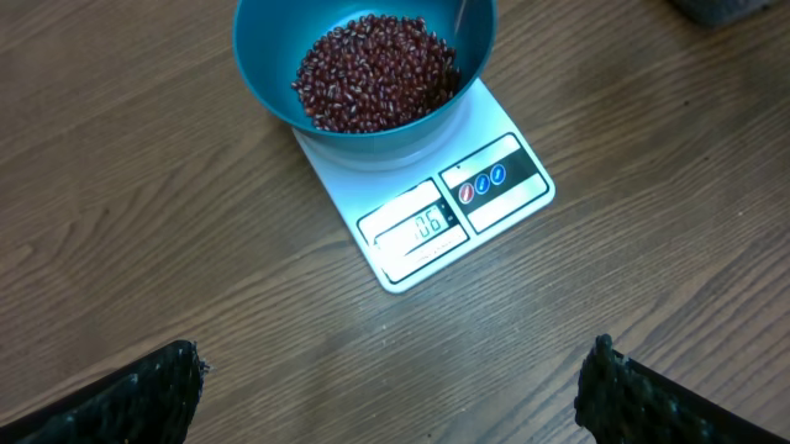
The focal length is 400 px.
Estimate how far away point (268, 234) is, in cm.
33.0
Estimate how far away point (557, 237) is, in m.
0.313
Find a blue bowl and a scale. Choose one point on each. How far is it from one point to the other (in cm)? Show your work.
Blue bowl: pixel (278, 26), depth ≈ 29.2 cm
Scale: pixel (428, 197), depth ≈ 30.7 cm
Offset in the image plane ≈ 16.7 cm
Depth offset = 30.7 − 29.2 = 1.5 cm
Total distance = √(offset in the image plane² + depth offset²) = √(16.7² + 1.5²) = 16.8 cm
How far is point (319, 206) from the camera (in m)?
0.333
